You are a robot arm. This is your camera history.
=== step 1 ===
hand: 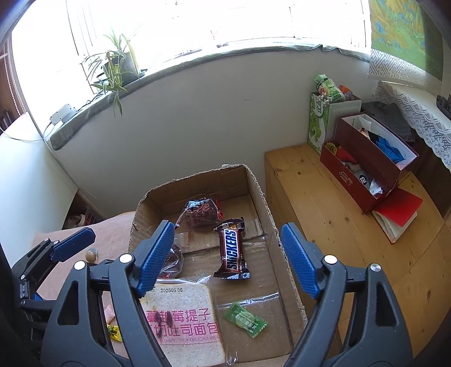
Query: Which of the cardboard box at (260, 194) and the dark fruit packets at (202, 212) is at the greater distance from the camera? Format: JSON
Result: {"result": "dark fruit packets"}
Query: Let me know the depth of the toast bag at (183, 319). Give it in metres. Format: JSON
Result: {"result_m": 0.122}
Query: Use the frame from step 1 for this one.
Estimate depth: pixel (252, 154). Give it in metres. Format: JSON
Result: {"result_m": 0.736}
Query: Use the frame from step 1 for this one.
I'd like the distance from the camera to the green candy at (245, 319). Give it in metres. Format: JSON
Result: {"result_m": 0.142}
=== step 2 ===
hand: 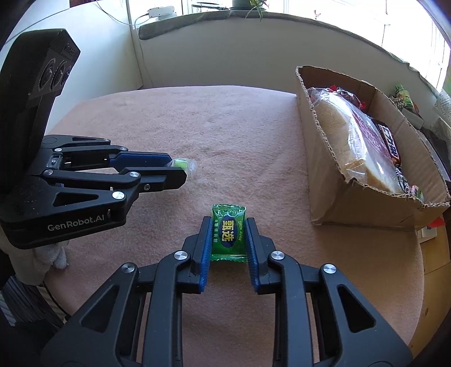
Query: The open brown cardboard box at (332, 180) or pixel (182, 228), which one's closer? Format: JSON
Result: {"result": "open brown cardboard box at (332, 180)"}
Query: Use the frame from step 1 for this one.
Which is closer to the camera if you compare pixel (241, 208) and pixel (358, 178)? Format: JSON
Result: {"result": "pixel (241, 208)"}
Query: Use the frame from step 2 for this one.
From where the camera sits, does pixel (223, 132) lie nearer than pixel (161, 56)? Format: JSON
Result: {"result": true}
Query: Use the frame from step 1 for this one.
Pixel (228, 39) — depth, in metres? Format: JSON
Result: {"result_m": 0.929}
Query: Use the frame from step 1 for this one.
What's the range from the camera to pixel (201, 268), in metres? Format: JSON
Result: {"result_m": 0.206}
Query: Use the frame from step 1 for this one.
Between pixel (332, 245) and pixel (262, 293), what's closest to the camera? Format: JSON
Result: {"result": "pixel (262, 293)"}
